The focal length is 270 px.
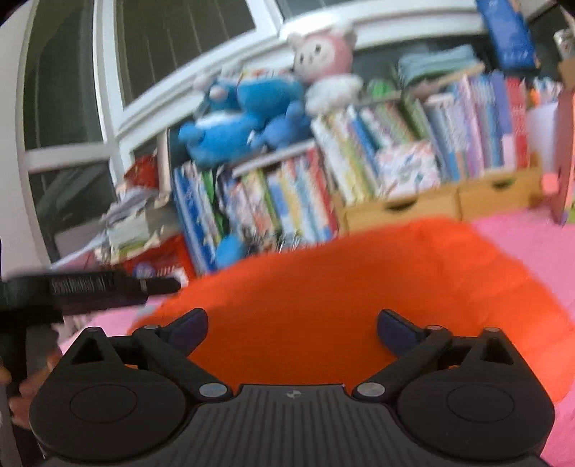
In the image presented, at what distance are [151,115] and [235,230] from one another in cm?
56.8

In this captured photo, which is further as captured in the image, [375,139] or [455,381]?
[375,139]

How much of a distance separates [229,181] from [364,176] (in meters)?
0.302

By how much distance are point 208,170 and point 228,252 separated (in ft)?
0.668

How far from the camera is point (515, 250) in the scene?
0.995ft

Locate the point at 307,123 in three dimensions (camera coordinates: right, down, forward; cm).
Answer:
(3.1, -28.5, 56.1)

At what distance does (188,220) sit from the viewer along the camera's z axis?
60.2cm

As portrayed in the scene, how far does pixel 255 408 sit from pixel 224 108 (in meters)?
0.645

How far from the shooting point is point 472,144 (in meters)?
0.435

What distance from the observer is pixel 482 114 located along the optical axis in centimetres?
41.5

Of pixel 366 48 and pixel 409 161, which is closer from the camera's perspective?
pixel 409 161

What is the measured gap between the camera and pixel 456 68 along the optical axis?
1.380 feet

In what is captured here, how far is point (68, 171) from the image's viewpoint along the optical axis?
0.636 m

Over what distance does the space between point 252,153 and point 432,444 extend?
60.0cm

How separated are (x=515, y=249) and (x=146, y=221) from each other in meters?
0.721

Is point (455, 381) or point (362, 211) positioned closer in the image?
point (455, 381)

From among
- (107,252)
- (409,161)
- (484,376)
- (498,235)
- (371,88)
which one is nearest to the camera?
(484,376)

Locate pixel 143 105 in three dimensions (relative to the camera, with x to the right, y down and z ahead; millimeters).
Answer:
(-512, -491, 716)

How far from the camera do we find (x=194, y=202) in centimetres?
59.2

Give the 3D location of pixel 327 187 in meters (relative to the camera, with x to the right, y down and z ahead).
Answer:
(0.068, -0.126, 0.531)

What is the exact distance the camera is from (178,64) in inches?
29.35

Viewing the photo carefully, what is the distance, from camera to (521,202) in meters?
0.404

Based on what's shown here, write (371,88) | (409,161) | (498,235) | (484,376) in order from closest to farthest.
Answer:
(484,376)
(498,235)
(409,161)
(371,88)
